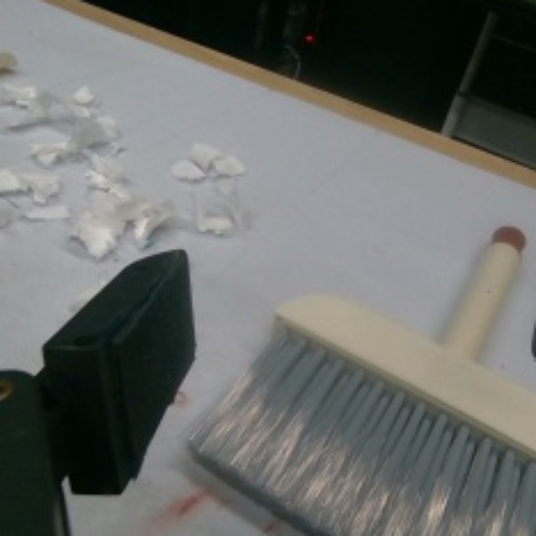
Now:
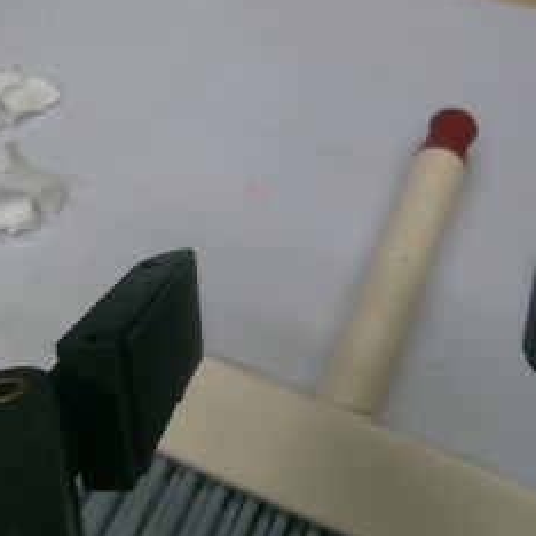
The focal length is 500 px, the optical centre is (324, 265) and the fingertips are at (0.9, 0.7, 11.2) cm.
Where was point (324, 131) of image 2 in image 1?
[421, 226]
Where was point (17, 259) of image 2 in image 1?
[219, 249]
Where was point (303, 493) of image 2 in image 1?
[441, 388]
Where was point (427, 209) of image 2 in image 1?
[499, 273]
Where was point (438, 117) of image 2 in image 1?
[501, 229]
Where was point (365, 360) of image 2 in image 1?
[469, 335]
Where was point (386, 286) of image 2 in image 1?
[479, 303]
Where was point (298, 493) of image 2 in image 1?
[435, 392]
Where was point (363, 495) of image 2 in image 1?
[478, 400]
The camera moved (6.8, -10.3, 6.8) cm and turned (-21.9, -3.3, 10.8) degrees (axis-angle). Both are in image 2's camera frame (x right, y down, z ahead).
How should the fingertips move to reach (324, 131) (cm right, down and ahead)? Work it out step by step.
Match in image 1: (421, 226)
Lens distortion: small
Corrected for the turn = (421, 226) rotated by (21.9, 3.3, -10.8) degrees = (435, -8)
Shift in y = -8 - 131 = -139 px
Pixels from centre = -8 - 265 = -273 px
Depth = (focal length * move down - pixels from centre * move ahead) / shift = (500 * (-10.3) - (-273) * 6.8) / (-139) = (-5150 - (-1856.4)) / (-139) = -3293.6 / (-139) = 23.7 cm
Right of the camera = (x - centre x) * depth / focal length = (324 - 324) * 23.7 / 500 = 0.0 cm
Down from the camera = (y - centre y) * depth / focal length = (131 - 265) * 23.7 / 500 = -6.4 cm
Offset = (right, down, depth) - fingertips = (0.0, -6.4, 23.7) - (0.9, 0.7, 11.2) = (-0.9, -7.1, 12.5) cm
Is that point where the fingertips would close? no
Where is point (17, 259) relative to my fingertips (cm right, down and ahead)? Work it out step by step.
Match in image 1: (219, 249)
Lens distortion: small
Corrected for the turn = (219, 249) rotated by (21.9, 3.3, -10.8) degrees = (221, 67)
Shift in x = 221 - 17 = 204 px
Pixels from centre = 221 - 324 = -103 px
Depth = (focal length * move right - pixels from centre * move ahead) / shift = (500 * 6.8 - (-103) * 6.8) / 204 = (3400 - (-700.4)) / 204 = 4100.4 / 204 = 20.1 cm
Right of the camera: about -12.5 cm
Down from the camera: about -0.2 cm
Offset = (right, down, depth) - fingertips = (-12.5, -0.2, 20.1) - (0.9, 0.7, 11.2) = (-13.4, -0.9, 8.9) cm
Is that point where the fingertips would close? no
